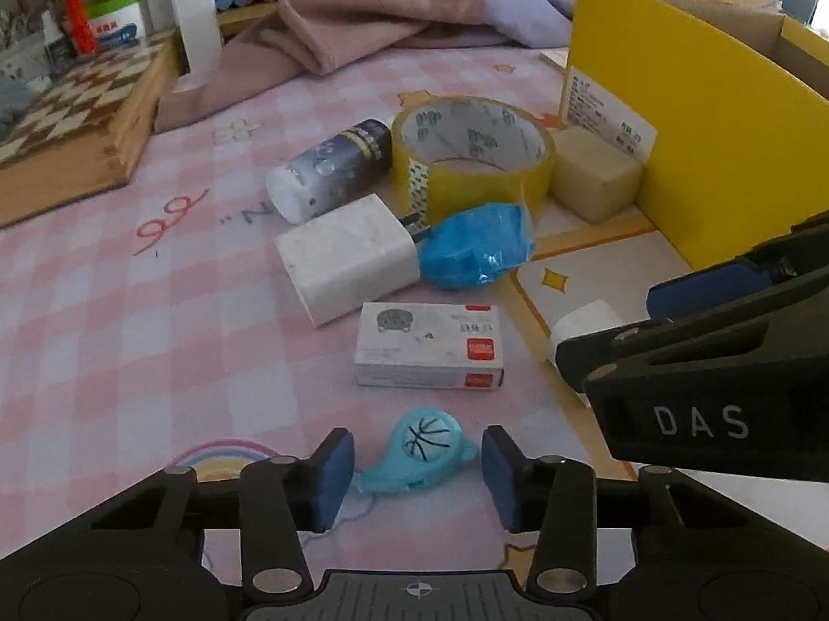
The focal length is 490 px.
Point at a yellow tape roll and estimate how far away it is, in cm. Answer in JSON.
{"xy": [461, 153], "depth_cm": 29.0}
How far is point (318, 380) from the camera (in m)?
0.191
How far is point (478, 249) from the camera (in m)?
0.202
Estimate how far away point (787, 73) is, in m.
0.136
